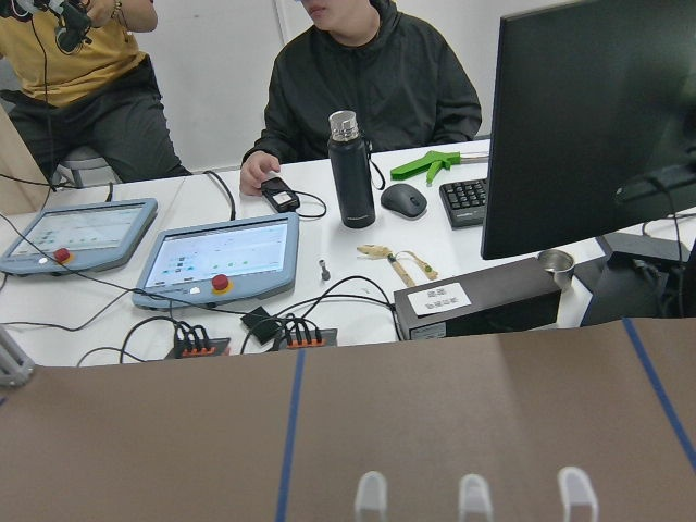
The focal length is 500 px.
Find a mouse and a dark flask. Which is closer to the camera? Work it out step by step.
Mouse: pixel (402, 198), depth ≈ 101.1 cm
Dark flask: pixel (346, 144), depth ≈ 89.6 cm
Compare the depths: 89.6 < 101.1
Closer to the camera: dark flask
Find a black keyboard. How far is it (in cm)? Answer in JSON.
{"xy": [462, 196], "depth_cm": 100.3}
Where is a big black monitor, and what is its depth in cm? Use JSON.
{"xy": [593, 131], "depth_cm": 56.7}
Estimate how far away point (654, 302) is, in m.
0.704
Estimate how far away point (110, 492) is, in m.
0.536
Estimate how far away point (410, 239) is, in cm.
95.0
